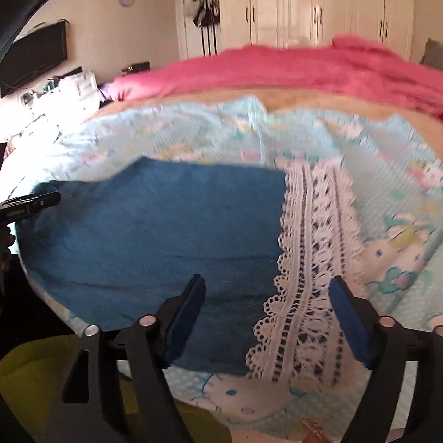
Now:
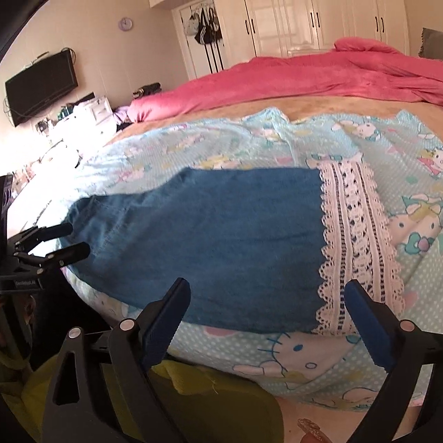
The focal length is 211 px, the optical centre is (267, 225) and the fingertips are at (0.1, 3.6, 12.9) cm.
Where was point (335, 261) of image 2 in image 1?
[287, 297]
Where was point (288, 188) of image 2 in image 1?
[245, 193]
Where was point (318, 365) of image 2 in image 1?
[256, 411]
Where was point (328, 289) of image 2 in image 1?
[268, 326]
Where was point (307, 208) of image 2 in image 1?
[263, 221]
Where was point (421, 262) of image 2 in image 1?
[398, 307]
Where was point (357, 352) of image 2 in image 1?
[301, 406]
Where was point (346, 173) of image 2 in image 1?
[319, 180]
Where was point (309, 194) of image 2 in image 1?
[268, 203]
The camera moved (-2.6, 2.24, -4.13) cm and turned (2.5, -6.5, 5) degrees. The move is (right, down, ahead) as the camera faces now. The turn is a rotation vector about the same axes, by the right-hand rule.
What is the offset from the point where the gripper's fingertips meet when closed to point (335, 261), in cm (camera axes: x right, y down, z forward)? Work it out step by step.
Same point in image 1: (287, 297)
Lens distortion: small
Without the rotation = (287, 297) rotated by (-2.5, 6.5, -5) degrees = (319, 306)
Parallax in y = 306 - 261 = 45 px
Pixels from centre = 306 - 225 = 81 px
Depth = (focal length * move down - pixels from centre * move ahead) / parallax = (211 * 2.24 - 81 * (-4.13)) / 45 = (472.64 - (-334.53)) / 45 = 807.17 / 45 = 17.9 cm
Right of the camera ~ 6.1 cm
Down from the camera ~ 3.3 cm
Offset = (right, down, depth) - fingertips = (6.1, 3.3, 17.9) - (0.1, 3.6, 12.9) = (6.0, -0.3, 5.0) cm
Between the fingers? no
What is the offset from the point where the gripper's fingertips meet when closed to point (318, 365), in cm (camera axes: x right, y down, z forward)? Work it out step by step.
Same point in image 1: (256, 411)
Lens distortion: too large to triangulate
Estimated depth ~ 14.0 cm
Right of the camera ~ 4.2 cm
Down from the camera ~ 11.4 cm
Offset = (right, down, depth) - fingertips = (4.2, 11.4, 14.0) - (0.1, 3.6, 12.9) = (4.1, 7.8, 1.1) cm
Between the fingers? no
